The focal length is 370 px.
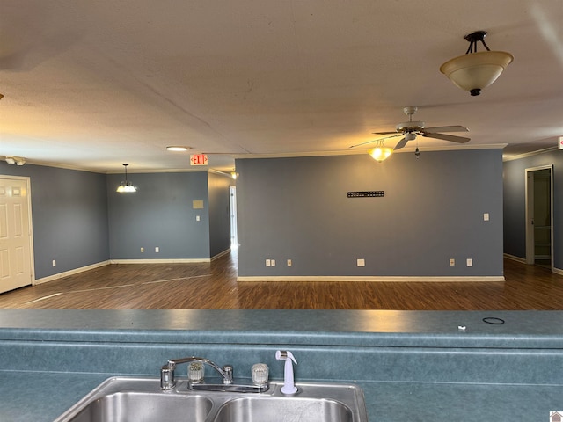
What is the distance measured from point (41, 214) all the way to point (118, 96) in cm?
563

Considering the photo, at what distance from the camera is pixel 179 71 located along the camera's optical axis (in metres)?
2.43

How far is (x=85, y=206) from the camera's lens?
341 inches

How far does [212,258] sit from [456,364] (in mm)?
8654

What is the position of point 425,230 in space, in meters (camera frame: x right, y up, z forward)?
(2.54, -0.35, 6.53)

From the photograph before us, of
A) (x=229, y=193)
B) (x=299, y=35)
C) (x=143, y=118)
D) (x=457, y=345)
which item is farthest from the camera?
(x=229, y=193)

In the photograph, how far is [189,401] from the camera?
123 centimetres

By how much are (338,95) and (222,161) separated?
16.5 ft

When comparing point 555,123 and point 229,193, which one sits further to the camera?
point 229,193

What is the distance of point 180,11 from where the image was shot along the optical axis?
167 centimetres

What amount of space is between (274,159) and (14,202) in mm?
4732

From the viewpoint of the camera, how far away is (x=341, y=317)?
1464 millimetres

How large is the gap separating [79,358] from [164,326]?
340 millimetres

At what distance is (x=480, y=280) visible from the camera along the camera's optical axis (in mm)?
6414

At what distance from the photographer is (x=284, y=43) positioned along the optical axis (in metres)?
2.04

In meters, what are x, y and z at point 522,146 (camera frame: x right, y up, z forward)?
(4.29, 1.15, 6.57)

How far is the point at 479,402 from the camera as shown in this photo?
113 centimetres

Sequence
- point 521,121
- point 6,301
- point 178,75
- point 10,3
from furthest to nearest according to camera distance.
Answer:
point 6,301 > point 521,121 > point 178,75 > point 10,3

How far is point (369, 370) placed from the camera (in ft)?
4.18

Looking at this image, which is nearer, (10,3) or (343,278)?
(10,3)

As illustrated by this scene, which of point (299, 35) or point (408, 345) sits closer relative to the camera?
point (408, 345)

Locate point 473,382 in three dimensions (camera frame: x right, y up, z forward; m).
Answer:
(0.64, -0.58, 1.24)

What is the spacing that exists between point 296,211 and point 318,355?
5553 millimetres
